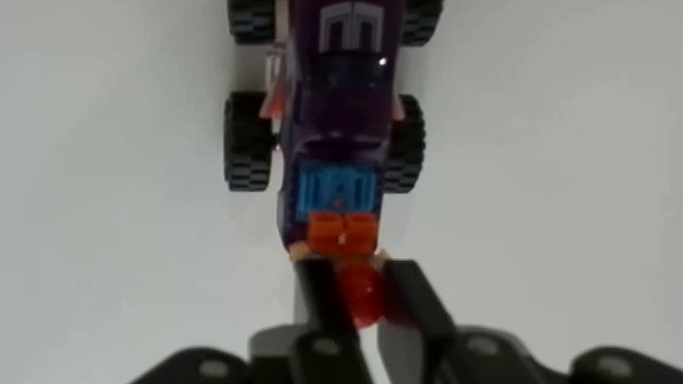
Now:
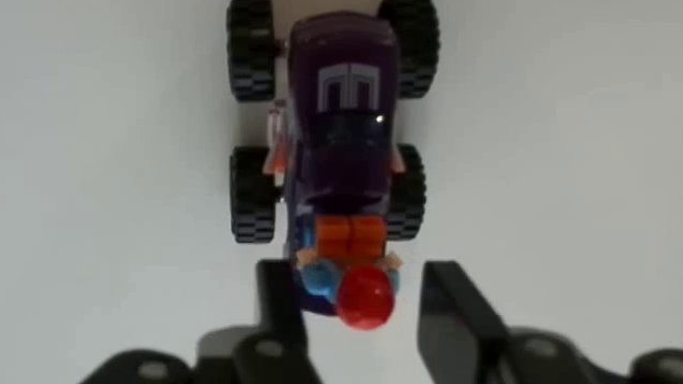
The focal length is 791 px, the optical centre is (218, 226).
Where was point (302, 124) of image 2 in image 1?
[302, 64]
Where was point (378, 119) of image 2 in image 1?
[380, 62]
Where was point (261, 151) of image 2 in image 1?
[258, 95]
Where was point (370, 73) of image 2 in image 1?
[374, 13]
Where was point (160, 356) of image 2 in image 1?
on the gripper
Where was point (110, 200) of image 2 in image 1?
[99, 148]
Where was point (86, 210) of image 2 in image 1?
[75, 159]
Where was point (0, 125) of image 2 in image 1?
out of view
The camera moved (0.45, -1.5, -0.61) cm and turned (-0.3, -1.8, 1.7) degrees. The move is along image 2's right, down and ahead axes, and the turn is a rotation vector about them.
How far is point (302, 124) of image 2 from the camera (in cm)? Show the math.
In image 1: (302, 64)
Lens distortion: small
Without the rotation = (302, 64) rotated by (0.3, 1.8, -1.7) degrees = (322, 56)
Shift in y = 56 − 124 = -68 px
Pixels from centre = 56 − 226 = -170 px
Depth = (focal length × move down − pixels from centre × move ahead) / shift = (791 × (-1.5) − (-170) × (-0.61)) / (-68) = (-1186.5 − 103.7) / (-68) = -1290.2 / (-68) = 19.0 cm
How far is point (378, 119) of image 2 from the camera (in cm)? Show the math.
In image 1: (380, 62)
Lens distortion: small
Without the rotation = (380, 62) rotated by (0.3, 1.8, -1.7) degrees = (401, 51)
Shift in y = 51 − 119 = -68 px
Pixels from centre = 51 − 226 = -175 px
Depth = (focal length × move down − pixels from centre × move ahead) / shift = (791 × (-1.5) − (-175) × (-0.61)) / (-68) = (-1186.5 − 106.75) / (-68) = -1293.25 / (-68) = 19.0 cm
